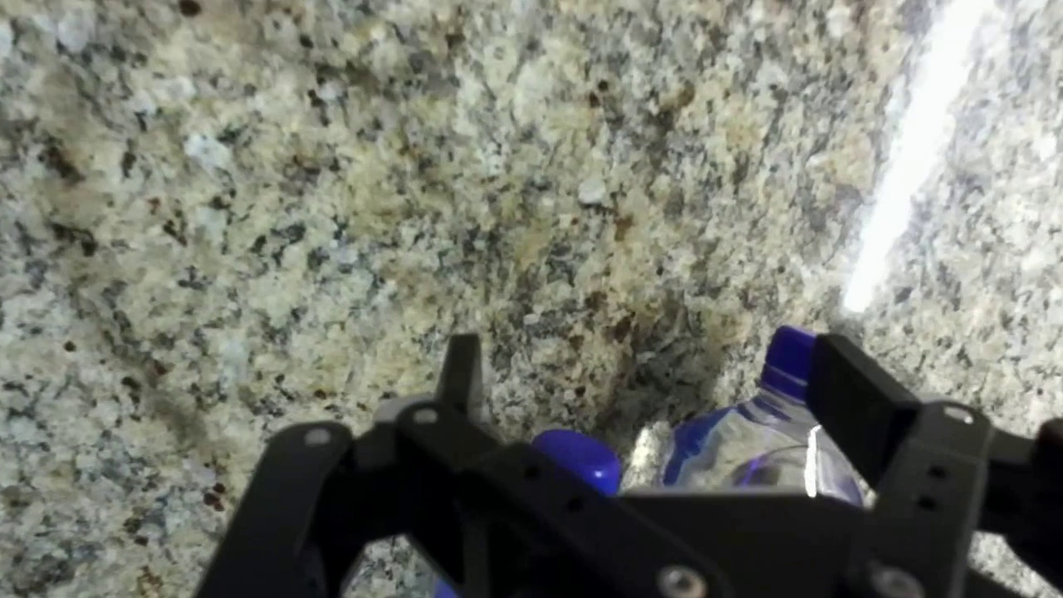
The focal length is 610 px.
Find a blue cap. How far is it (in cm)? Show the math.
Pixel: (787, 360)
Edges: (781, 393), (796, 328)
Size in the image = √((796 − 781)² + (393 − 328)²) = 67 px
Physical size ≈ 2.2 cm
Distance = focal length × physical size / size in the image = 610 × 2.2 / 67 = 20.0 cm
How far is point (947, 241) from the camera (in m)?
0.247
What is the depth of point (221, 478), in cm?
21.2
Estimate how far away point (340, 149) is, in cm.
19.3
